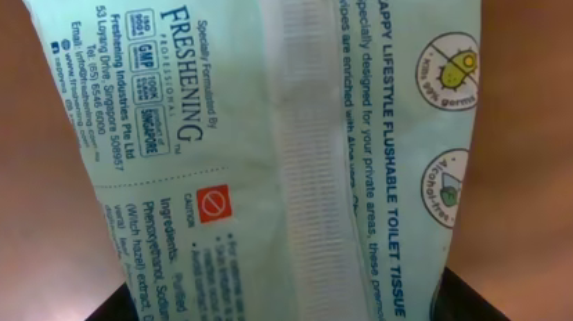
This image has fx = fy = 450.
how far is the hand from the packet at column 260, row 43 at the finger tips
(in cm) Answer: It measures 5 centimeters.
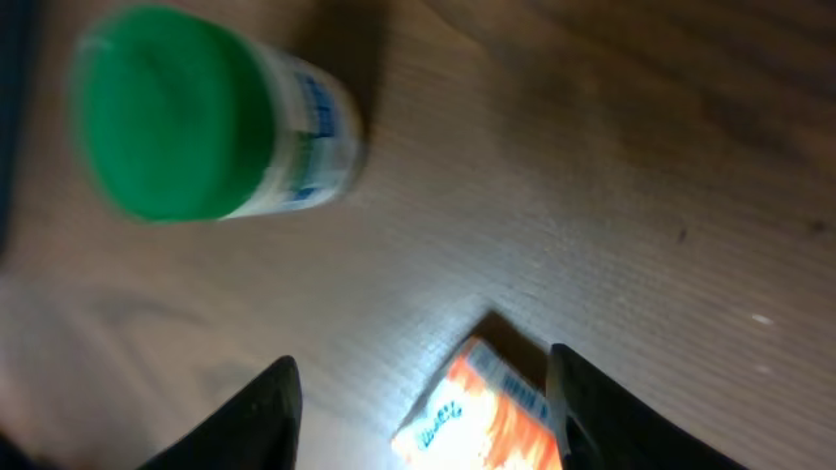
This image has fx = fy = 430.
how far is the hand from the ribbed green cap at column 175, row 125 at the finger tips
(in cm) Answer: It measures 10 centimeters.
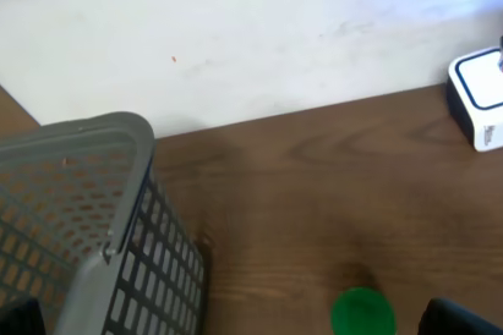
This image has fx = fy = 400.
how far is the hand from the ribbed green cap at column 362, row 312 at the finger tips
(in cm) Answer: It measures 37 centimeters.
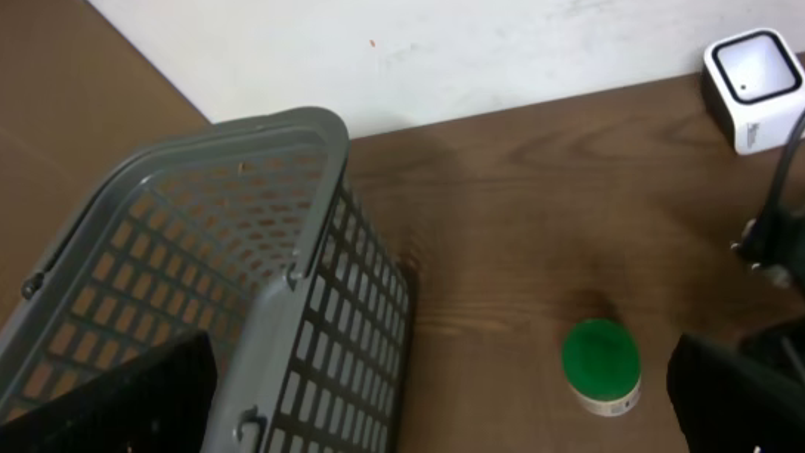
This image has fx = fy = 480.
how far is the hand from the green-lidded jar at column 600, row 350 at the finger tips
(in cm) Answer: It measures 36 centimeters.
